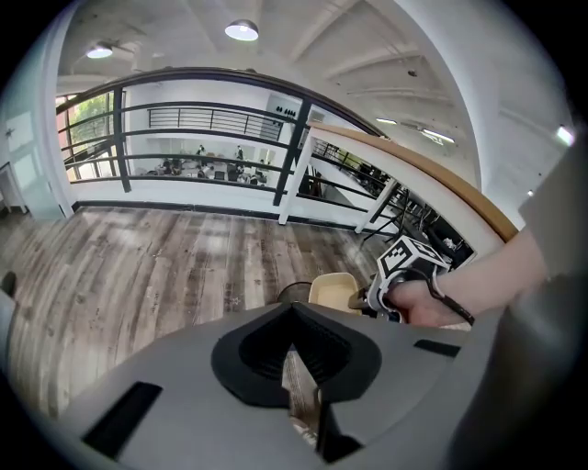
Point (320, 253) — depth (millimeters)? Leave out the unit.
1055
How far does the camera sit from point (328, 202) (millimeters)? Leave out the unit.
1354
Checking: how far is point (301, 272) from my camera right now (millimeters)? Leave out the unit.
876
